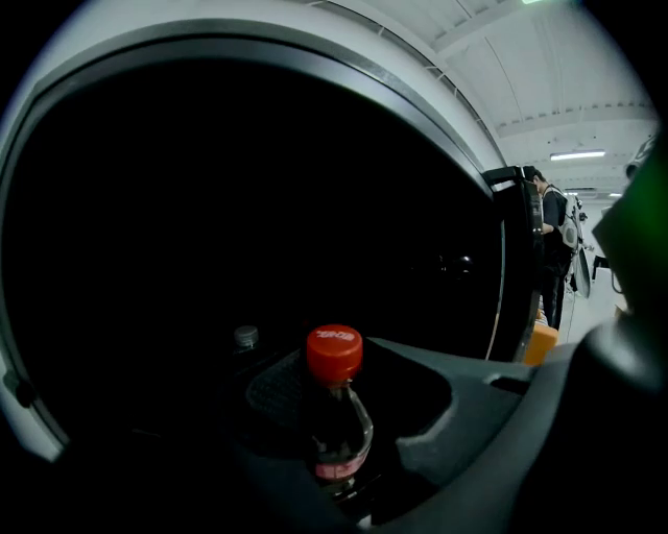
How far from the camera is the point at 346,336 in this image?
8.6 cm

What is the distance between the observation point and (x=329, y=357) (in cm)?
7.4

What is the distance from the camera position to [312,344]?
8.1 cm

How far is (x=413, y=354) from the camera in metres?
0.065

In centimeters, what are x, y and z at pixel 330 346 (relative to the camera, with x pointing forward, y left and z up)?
(7.9, 0.2, -4.4)

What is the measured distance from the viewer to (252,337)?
222 millimetres

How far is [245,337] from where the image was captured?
21.6 cm

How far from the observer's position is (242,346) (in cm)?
21.5

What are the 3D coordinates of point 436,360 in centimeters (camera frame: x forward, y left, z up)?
(5.4, -4.3, -4.0)

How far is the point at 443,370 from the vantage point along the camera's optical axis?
45mm
